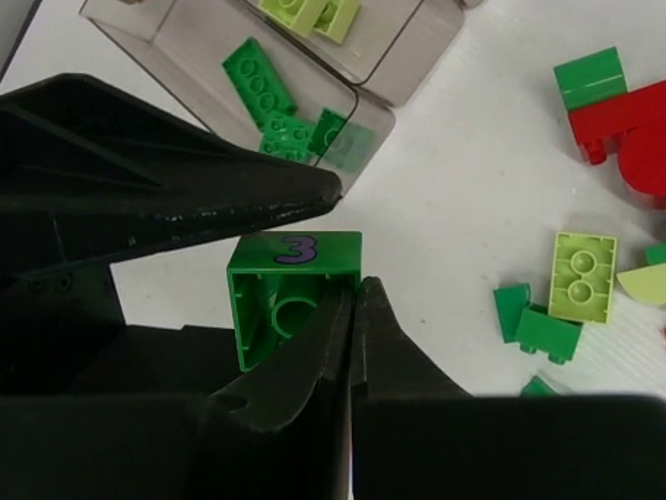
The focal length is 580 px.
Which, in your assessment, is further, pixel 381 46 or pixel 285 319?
pixel 381 46

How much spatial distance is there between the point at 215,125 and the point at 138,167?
31.7cm

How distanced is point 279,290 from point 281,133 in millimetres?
253

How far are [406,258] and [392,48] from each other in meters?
0.132

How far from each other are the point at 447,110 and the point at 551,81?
0.213ft

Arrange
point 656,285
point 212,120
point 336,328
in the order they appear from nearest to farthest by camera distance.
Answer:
point 336,328
point 656,285
point 212,120

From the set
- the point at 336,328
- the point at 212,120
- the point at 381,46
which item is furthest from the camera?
the point at 212,120

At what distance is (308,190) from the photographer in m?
0.134

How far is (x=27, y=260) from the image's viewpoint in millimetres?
116

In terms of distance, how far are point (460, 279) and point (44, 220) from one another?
0.276 meters

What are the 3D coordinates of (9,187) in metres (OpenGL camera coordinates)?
(-0.069, 0.013, -0.128)

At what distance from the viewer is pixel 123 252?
4.84 inches

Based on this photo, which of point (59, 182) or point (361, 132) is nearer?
point (59, 182)

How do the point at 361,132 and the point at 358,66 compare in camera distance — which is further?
the point at 358,66

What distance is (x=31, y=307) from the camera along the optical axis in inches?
6.25

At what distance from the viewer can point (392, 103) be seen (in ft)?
1.177

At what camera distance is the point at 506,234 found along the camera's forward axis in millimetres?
341

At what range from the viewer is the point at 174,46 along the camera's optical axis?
462mm

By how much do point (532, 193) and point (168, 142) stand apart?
242mm

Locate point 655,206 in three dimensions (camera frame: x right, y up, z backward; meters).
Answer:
(0.167, 0.022, -0.286)

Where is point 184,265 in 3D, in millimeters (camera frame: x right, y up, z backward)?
(-114, -11, -457)

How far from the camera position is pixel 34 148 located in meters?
0.140

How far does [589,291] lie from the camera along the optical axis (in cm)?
30.2
